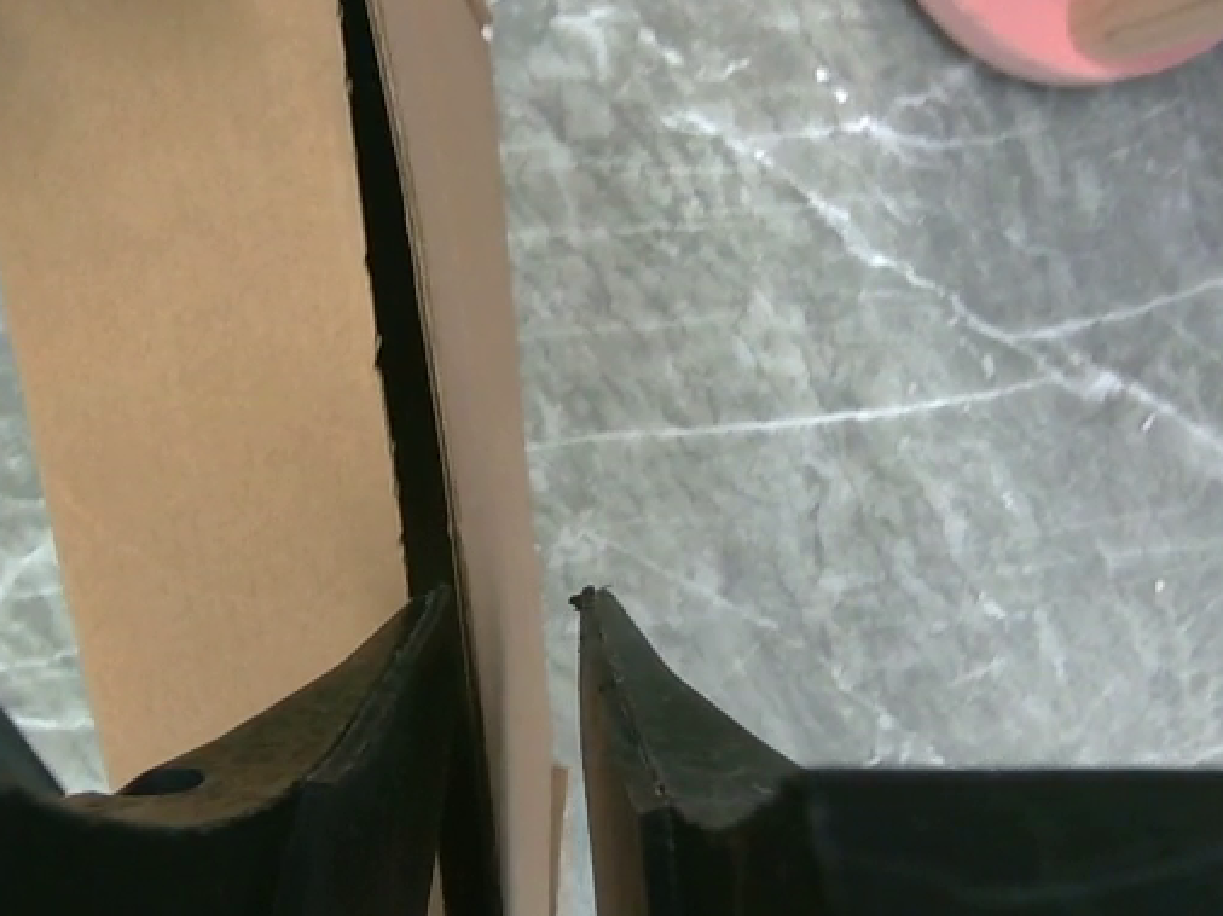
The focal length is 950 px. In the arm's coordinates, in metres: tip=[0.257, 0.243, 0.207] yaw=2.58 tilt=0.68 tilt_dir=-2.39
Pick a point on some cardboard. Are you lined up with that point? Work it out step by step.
Cardboard: at (151, 64)
Spot straight below the gripper: (427, 426)
Offset right in the picture ≈ -0.048 m
Offset up in the picture ≈ 0.081 m
Picture right, in the arm's axes = (cos(yaw), sin(yaw)) = (cos(2.58), sin(2.58)) = (-0.846, 0.533)
Picture up, in the arm's axes = (-sin(yaw), cos(yaw)) = (-0.533, -0.846)
Move = offset right × picture right + offset up × picture up = -0.048 × (-0.846, 0.533) + 0.081 × (-0.533, -0.846) = (-0.003, -0.094) m
Goal = tip + move = (0.257, 0.243) + (-0.003, -0.094) = (0.254, 0.149) m
Length of the move = √((-0.003)² + (-0.094)²) = 0.094 m
Lined up (within 0.02 m)? 0.094 ≥ 0.02, so no
